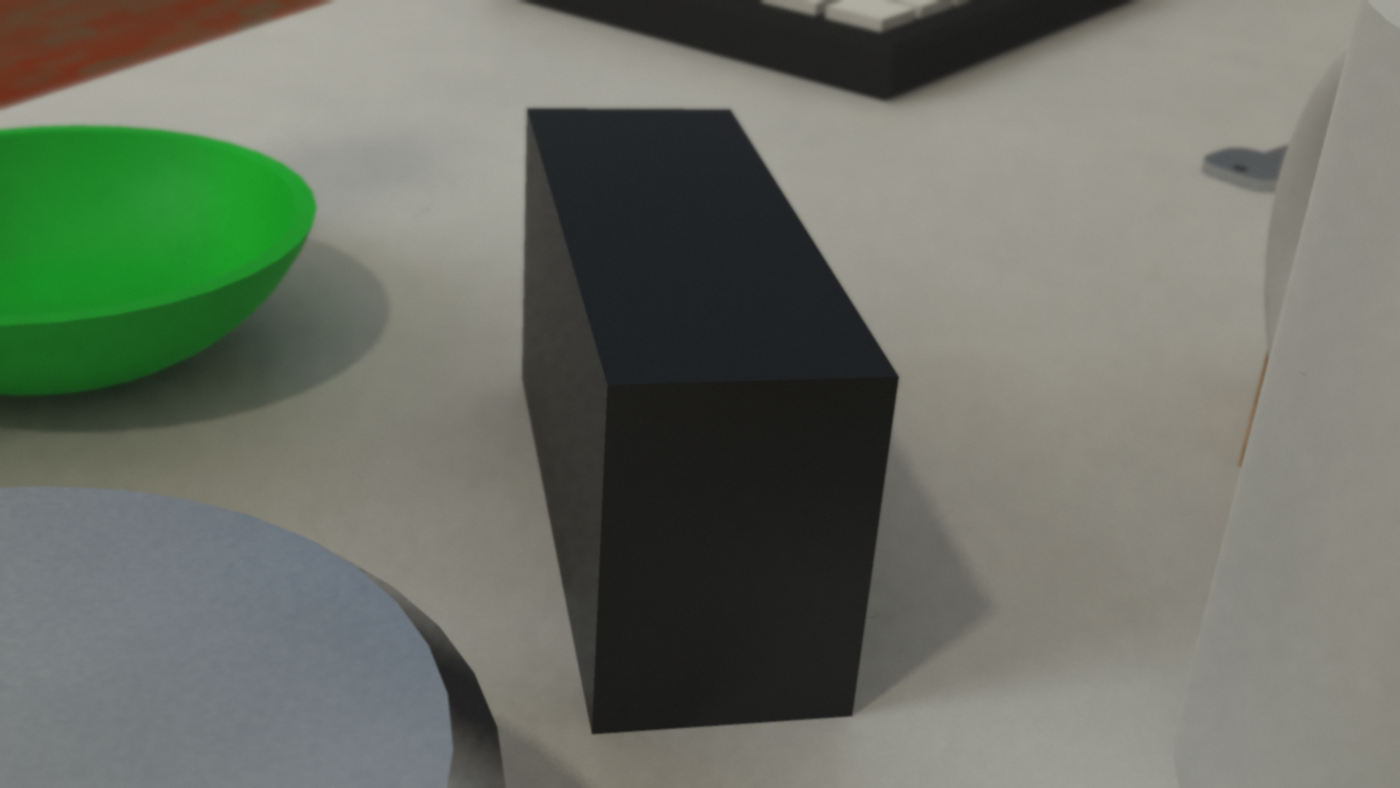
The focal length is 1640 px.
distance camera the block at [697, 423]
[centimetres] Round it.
16
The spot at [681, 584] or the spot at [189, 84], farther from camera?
spot at [189, 84]
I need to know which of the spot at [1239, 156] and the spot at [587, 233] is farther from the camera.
spot at [1239, 156]
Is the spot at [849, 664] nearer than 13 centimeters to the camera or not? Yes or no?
no
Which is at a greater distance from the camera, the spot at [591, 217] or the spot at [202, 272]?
spot at [202, 272]
